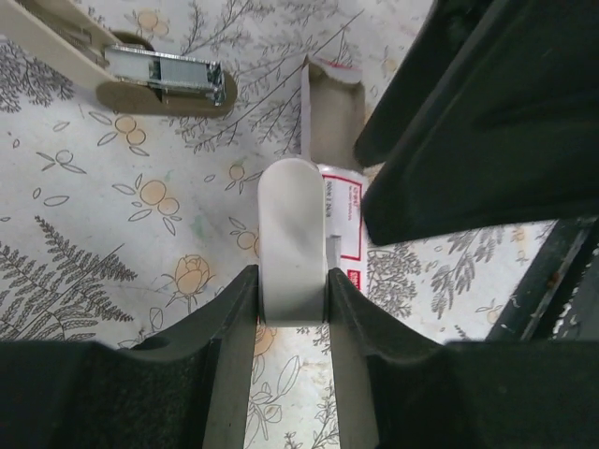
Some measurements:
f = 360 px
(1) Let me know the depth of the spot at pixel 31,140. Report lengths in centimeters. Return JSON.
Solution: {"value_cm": 16.3}
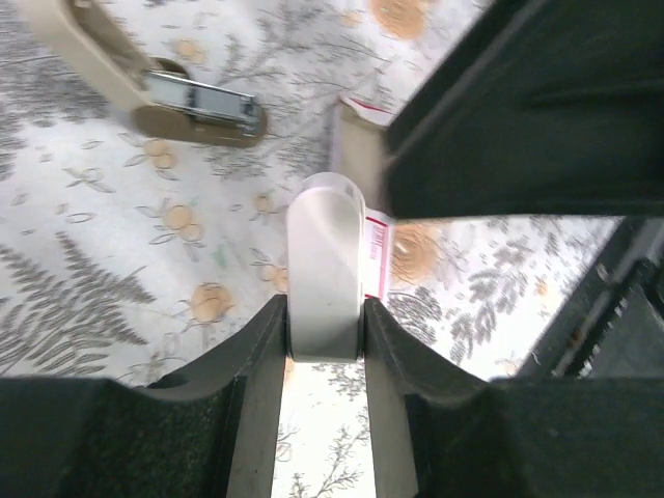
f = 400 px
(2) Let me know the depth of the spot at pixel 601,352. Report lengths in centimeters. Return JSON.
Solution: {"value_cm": 28.5}
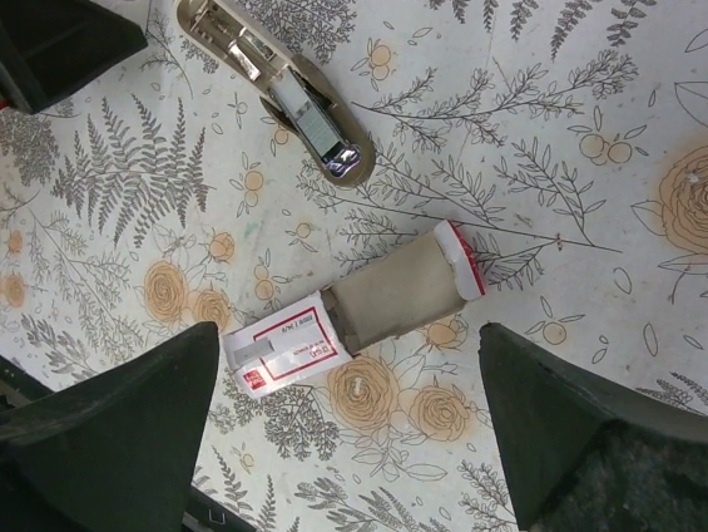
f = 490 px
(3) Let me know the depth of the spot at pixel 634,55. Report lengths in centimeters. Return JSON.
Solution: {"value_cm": 18.7}
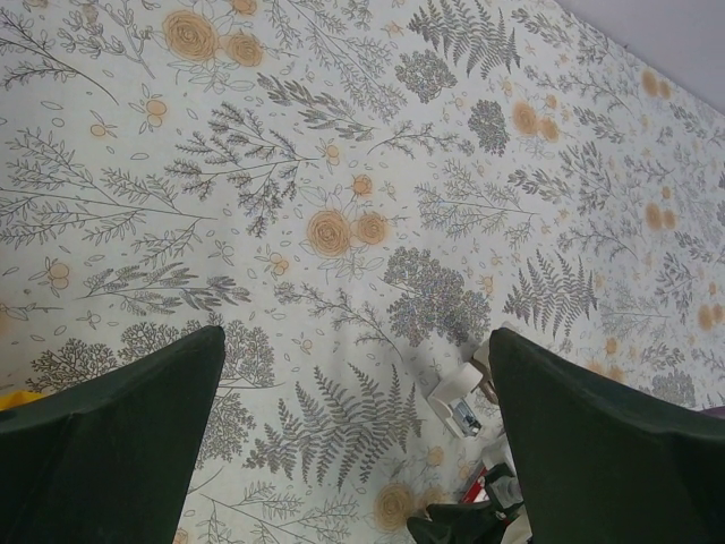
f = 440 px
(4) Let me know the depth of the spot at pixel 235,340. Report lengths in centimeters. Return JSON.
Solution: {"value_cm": 32.2}
